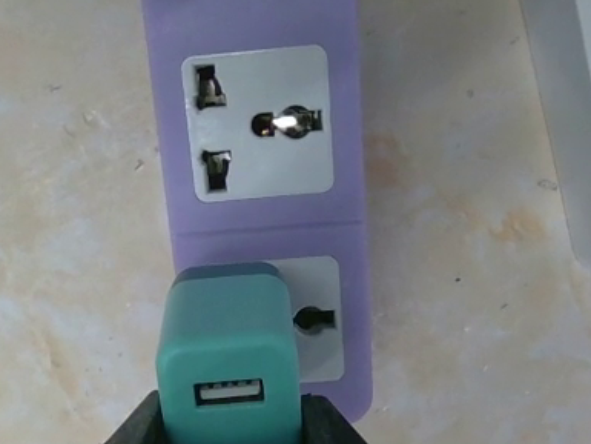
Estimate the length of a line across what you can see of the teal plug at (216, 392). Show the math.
Real size ≈ 2.5 cm
Endpoints: (160, 395), (299, 390)
Apparent size = √((299 − 160)² + (395 − 390)²) = 139 px
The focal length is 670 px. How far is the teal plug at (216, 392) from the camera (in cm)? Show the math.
Depth = focal length × real size ÷ apparent size = 670 × 2.5 ÷ 139 = 12.1 cm
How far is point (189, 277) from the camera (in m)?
0.141
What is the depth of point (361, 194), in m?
0.159
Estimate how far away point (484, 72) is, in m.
0.180
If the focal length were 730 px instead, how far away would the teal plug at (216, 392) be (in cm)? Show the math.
Depth = focal length × real size ÷ apparent size = 730 × 2.5 ÷ 139 = 13.1 cm
